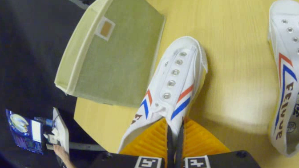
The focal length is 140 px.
I'd like to know which is nearer the camera: the olive-green fabric storage box near column 113, row 53 or pixel column 99, row 4. Reply in plain English. -> Between the olive-green fabric storage box near column 113, row 53 and pixel column 99, row 4, the one that comes first in depth is the olive-green fabric storage box near column 113, row 53.
How far back from the lens is pixel column 109, row 11? Reply in plain English. -> Looking through the camera, pixel column 109, row 11 is about 22.9 cm away.
From this vantage point, how far off is pixel column 112, row 44? Reply in plain English. -> From where the picture was taken, pixel column 112, row 44 is about 24.7 cm away.
Of pixel column 164, row 47 and pixel column 240, row 88, which one is farther from the camera? Reply in plain English. -> Comparing pixel column 240, row 88 with pixel column 164, row 47, the object at greater depth is pixel column 164, row 47.
